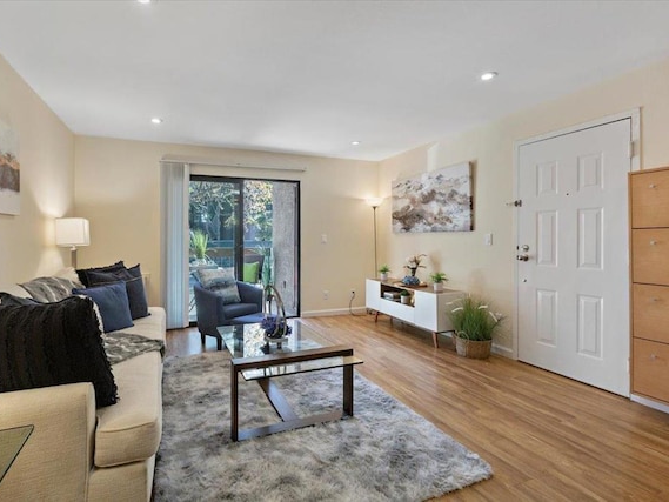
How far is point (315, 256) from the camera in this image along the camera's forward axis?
5.47 m

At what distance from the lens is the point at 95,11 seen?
194cm

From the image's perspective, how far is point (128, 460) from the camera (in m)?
1.35

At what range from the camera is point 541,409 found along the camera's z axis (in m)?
2.54

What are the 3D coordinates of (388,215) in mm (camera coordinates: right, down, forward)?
(821, -541, 5622)

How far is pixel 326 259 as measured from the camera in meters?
5.54

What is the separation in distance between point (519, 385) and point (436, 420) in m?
1.02

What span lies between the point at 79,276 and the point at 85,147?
200 cm

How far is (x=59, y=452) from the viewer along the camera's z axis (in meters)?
1.25

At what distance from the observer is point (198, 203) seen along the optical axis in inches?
190

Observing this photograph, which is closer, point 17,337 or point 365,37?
point 17,337

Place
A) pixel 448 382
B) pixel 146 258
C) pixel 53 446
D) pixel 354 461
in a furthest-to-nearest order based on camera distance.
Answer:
pixel 146 258
pixel 448 382
pixel 354 461
pixel 53 446

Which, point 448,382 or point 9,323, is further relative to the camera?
point 448,382

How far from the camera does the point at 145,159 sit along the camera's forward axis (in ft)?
14.8

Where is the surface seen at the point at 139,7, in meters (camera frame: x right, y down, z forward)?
(-1.06, -1.31, 1.92)

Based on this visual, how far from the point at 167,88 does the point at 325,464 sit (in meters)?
2.98

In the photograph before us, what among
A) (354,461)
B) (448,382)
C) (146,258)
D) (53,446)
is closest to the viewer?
(53,446)

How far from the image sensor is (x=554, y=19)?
210cm

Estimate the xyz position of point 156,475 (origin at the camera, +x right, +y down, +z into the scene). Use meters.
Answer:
(-0.86, 1.09, 1.73)

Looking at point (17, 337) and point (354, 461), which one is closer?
point (17, 337)

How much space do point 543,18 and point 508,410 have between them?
2.43m

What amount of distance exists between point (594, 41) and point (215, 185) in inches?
165

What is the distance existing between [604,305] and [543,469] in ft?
5.27
